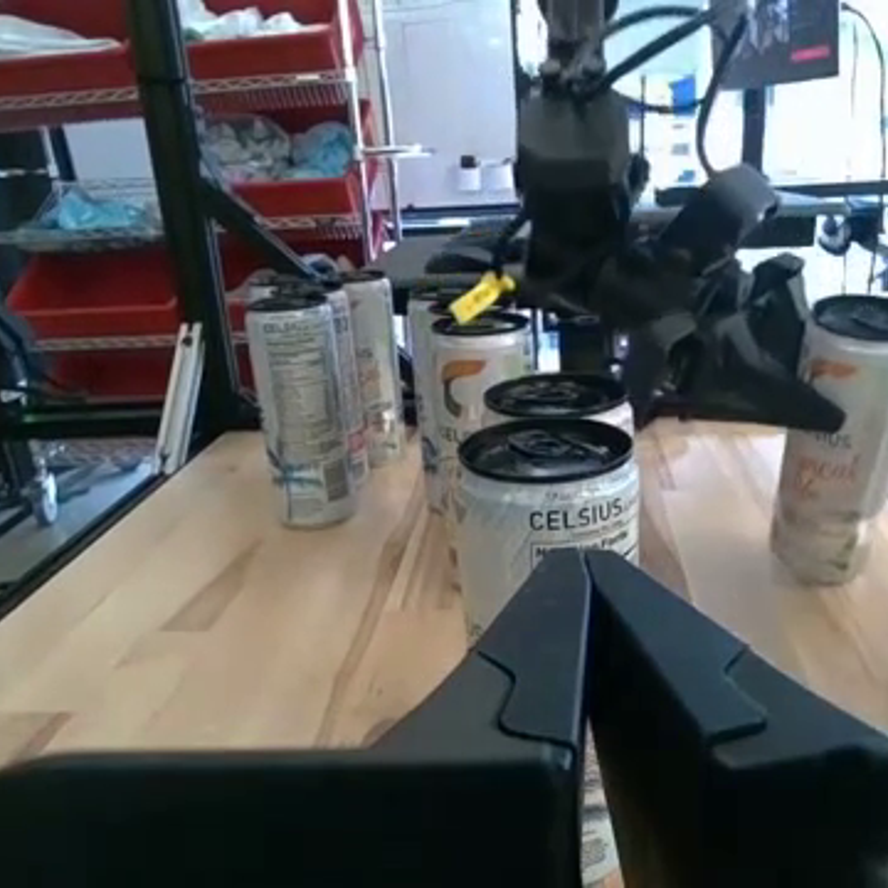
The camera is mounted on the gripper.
**If you cut out the pull-tab lid at (531, 452) and the soda can at (864, 329) and pasted them in a row keeping their left-to-right order, which would be leftmost, the pull-tab lid at (531, 452) or the soda can at (864, 329)?**
The pull-tab lid.

**Tallying items from right to left across the image, does the soda can at (864, 329) get tallied before the pull-tab lid at (531, 452)?**
Yes.

**Suppose a depth sensor's output is colored so far things are bright and near things are dark. Which of the soda can at (864, 329) or the pull-tab lid at (531, 452) shows up darker?**
The pull-tab lid.

